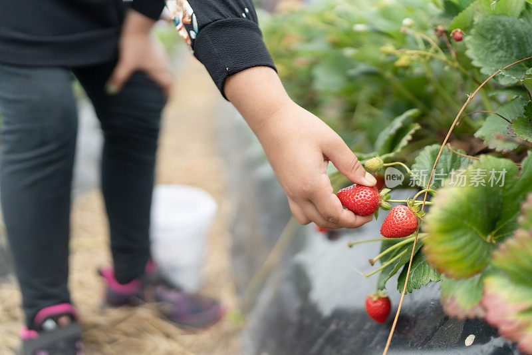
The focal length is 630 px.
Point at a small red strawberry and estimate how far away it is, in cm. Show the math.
Location: (360, 199)
Opposite edges: (336, 194), (379, 203)
Apparent span = √((379 - 336)² + (203 - 194)²) = 44 px
Physical span ≈ 3.6 cm
Depth = focal length × physical span / apparent span = 630 × 3.6 / 44 = 51.5 cm
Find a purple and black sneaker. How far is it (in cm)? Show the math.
Location: (165, 298)
Opposite edges: (100, 274), (221, 318)
Apparent span = √((221 - 100)² + (318 - 274)²) = 129 px
Physical span ≈ 20.0 cm
Depth = focal length × physical span / apparent span = 630 × 20.0 / 129 = 97.7 cm
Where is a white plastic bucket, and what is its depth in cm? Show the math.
Location: (181, 232)
Opposite edges: (181, 185), (181, 286)
Apparent span = 286 - 185 = 101 px
Physical span ≈ 17.0 cm
Depth = focal length × physical span / apparent span = 630 × 17.0 / 101 = 106.0 cm
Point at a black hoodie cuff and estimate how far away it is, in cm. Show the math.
Location: (231, 48)
Opposite edges: (194, 52), (265, 45)
Apparent span = √((265 - 194)² + (52 - 45)²) = 71 px
Physical span ≈ 6.1 cm
Depth = focal length × physical span / apparent span = 630 × 6.1 / 71 = 54.1 cm
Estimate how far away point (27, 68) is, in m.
0.675
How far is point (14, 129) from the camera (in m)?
0.677
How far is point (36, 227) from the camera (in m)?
0.712
